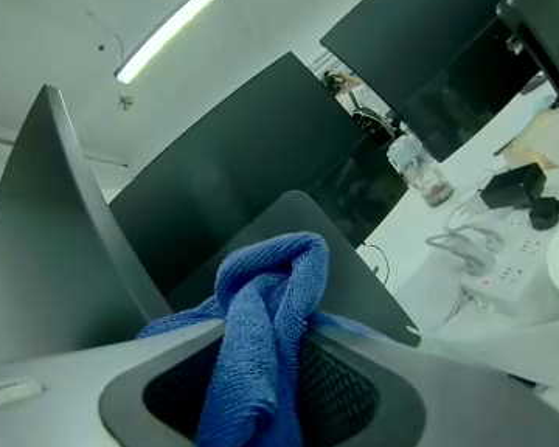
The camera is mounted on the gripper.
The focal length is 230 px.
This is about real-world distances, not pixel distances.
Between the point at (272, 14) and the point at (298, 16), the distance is 0.4 m.
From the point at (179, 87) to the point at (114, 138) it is 1.2 m.
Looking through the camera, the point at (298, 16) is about 2.6 m away.
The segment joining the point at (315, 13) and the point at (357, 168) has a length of 3.5 m.
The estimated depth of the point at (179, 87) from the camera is 2.9 m.
